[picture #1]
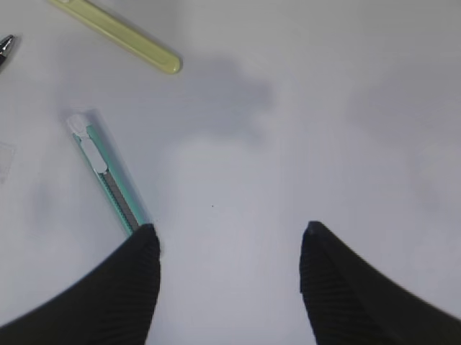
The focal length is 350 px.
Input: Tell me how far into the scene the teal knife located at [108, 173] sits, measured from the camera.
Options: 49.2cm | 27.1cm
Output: 27.1cm
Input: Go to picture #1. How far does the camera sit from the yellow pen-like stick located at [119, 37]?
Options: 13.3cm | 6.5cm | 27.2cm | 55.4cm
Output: 27.2cm
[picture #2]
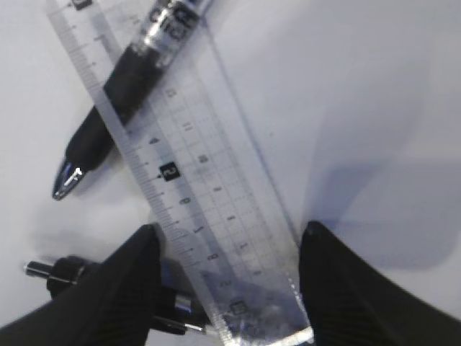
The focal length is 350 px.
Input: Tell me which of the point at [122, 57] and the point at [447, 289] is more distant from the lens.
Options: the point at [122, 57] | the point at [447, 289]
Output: the point at [447, 289]
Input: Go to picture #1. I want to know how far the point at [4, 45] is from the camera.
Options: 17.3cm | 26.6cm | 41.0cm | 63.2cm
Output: 26.6cm
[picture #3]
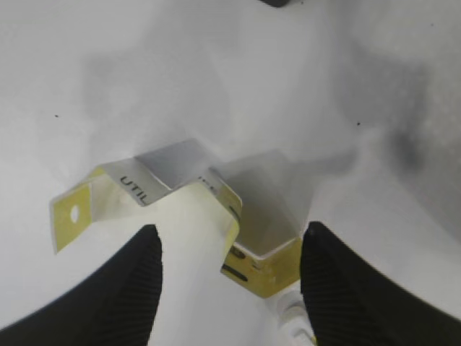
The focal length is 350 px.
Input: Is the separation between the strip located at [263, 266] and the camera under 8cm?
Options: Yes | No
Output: No
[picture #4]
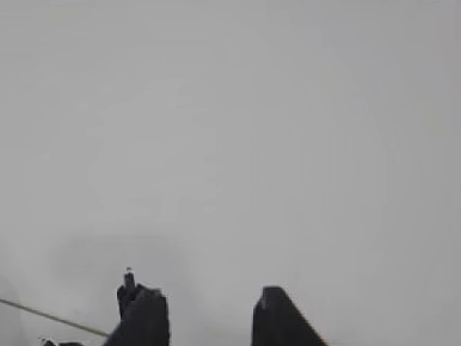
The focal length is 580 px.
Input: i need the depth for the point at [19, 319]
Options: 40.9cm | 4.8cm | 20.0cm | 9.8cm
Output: 40.9cm
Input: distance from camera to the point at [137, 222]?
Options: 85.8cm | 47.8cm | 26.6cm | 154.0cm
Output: 47.8cm
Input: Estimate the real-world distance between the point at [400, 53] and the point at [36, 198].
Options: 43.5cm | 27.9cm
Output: 43.5cm
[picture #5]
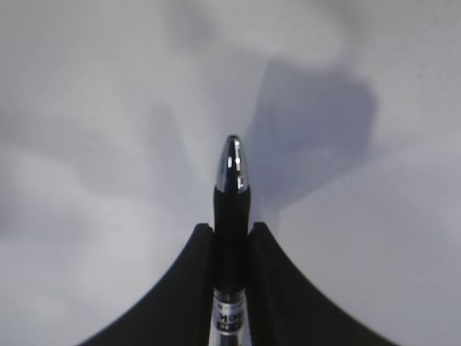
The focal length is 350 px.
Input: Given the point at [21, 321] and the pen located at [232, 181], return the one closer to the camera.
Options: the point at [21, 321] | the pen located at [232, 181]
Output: the pen located at [232, 181]
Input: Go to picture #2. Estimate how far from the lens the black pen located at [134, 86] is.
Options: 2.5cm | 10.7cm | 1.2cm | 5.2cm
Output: 10.7cm
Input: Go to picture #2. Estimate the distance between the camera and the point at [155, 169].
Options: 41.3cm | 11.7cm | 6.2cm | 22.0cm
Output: 11.7cm
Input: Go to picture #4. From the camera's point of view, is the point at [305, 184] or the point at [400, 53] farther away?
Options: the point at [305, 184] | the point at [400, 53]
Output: the point at [400, 53]
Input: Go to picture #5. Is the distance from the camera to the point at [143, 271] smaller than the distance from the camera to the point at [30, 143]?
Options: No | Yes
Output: No
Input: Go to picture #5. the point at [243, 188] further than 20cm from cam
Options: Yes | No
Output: No
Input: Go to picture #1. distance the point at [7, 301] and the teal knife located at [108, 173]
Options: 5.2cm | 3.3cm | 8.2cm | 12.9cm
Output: 12.9cm
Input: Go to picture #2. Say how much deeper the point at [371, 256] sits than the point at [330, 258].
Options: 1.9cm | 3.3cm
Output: 3.3cm
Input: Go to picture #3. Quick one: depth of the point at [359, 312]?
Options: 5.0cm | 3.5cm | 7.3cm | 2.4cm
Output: 7.3cm
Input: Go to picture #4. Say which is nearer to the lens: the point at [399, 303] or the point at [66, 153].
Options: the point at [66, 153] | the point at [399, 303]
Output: the point at [399, 303]
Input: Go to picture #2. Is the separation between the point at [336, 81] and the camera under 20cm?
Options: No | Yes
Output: Yes
